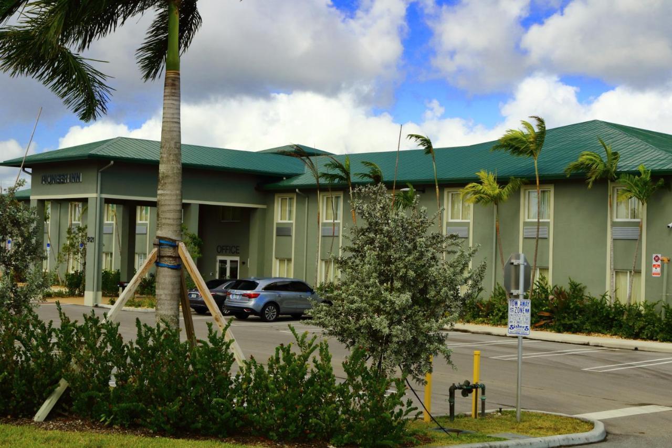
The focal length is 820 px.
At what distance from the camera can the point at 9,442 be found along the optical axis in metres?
8.44

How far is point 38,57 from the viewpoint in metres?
12.3

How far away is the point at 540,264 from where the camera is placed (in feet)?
100.0

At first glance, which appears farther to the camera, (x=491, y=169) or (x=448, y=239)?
(x=491, y=169)

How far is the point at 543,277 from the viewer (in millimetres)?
29594

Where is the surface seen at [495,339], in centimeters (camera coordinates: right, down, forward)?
(514, 371, 2639)

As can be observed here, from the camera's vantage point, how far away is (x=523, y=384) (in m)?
16.5

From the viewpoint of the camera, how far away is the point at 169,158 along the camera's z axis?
11539 millimetres

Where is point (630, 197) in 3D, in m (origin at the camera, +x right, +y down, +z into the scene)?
(9.60, -0.87, 26.66)

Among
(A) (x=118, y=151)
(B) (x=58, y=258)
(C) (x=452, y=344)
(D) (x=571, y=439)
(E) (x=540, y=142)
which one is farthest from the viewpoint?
(B) (x=58, y=258)

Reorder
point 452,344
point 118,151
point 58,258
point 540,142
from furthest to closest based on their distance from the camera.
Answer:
point 58,258
point 118,151
point 540,142
point 452,344

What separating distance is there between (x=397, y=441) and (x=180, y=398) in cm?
247

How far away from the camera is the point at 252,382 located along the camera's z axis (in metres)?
9.48

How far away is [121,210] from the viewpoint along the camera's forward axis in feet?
167

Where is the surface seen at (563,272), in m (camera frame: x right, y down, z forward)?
(8.25, 1.76, 29.75)

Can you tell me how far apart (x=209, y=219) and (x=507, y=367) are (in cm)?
2878

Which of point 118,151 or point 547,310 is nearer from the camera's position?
point 547,310

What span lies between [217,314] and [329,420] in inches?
113

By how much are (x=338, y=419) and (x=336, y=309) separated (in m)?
1.66

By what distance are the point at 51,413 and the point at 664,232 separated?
2226 centimetres

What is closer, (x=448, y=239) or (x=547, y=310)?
(x=448, y=239)

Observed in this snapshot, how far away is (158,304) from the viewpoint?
37.2 feet

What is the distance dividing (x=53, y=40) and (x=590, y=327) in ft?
68.8
